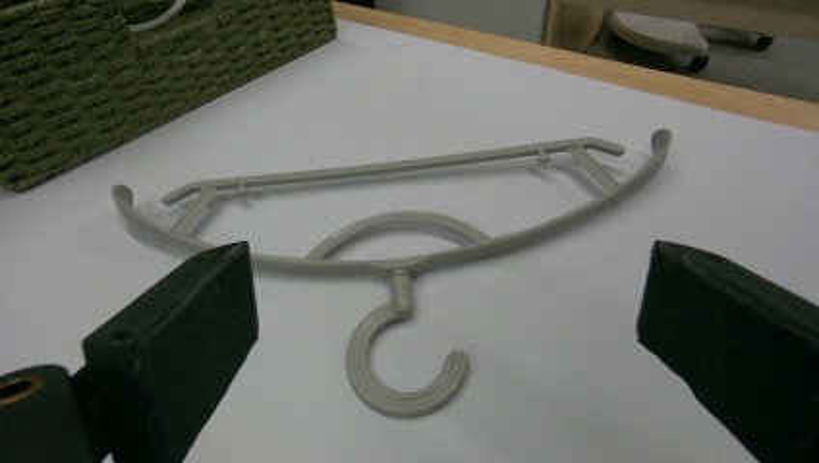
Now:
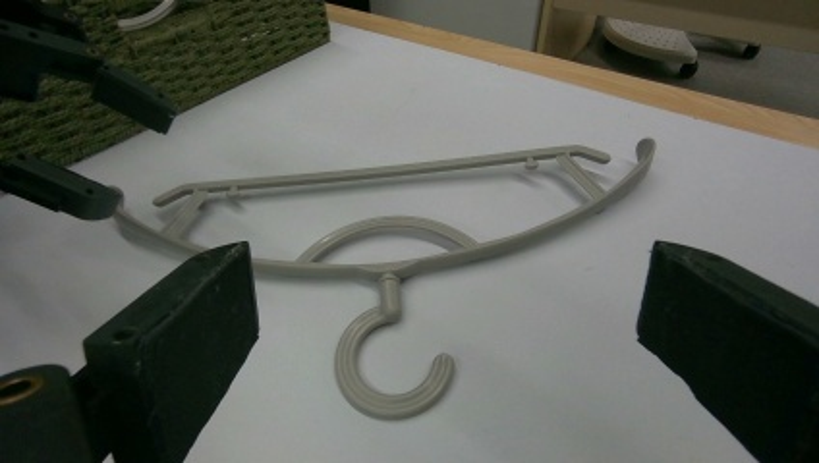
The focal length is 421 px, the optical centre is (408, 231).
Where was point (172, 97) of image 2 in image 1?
[180, 96]
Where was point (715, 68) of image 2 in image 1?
[727, 60]
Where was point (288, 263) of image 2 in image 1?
[298, 260]
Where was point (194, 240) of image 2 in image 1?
[202, 238]
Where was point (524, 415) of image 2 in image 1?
[541, 413]
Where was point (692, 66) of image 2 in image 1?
[703, 59]
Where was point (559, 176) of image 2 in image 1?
[572, 169]
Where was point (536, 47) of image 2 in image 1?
[543, 40]
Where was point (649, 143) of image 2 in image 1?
[665, 134]
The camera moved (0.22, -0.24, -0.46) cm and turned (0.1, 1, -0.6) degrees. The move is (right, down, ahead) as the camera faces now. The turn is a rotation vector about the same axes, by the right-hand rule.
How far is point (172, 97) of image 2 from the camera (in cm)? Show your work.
Match in image 1: (180, 96)
Lens distortion: small
Without the rotation = (180, 96) rotated by (-0.1, -1, 0.6) degrees = (172, 93)
Disparity in y = 93 - 97 = -4 px, too small to triangulate
Depth by eye ≈ 41.3 cm
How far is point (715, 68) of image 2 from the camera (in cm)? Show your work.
Match in image 1: (727, 60)
Lens distortion: small
Without the rotation = (727, 60) rotated by (-0.1, -1, 0.6) degrees = (717, 66)
Disparity in x = 717 - 715 = 2 px, too small to triangulate
Depth by eye ≈ 162.3 cm
